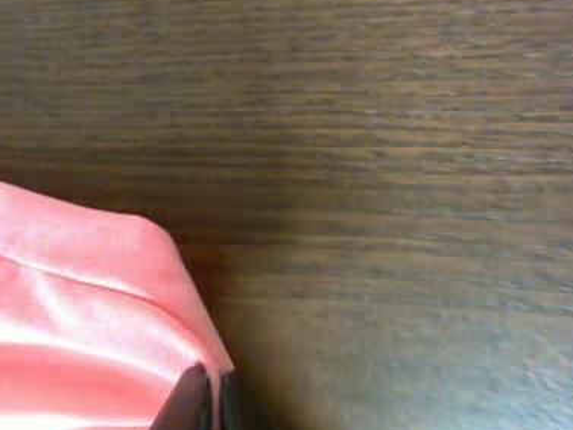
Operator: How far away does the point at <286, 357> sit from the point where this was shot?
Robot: 0.131 m or so.
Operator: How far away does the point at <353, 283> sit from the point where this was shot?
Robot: 0.128 m or so.
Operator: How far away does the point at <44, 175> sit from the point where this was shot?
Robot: 0.135 m or so.
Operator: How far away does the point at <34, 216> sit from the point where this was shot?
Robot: 0.129 m or so.
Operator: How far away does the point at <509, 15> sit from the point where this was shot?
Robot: 0.120 m or so.
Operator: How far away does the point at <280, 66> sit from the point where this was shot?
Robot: 0.126 m or so.
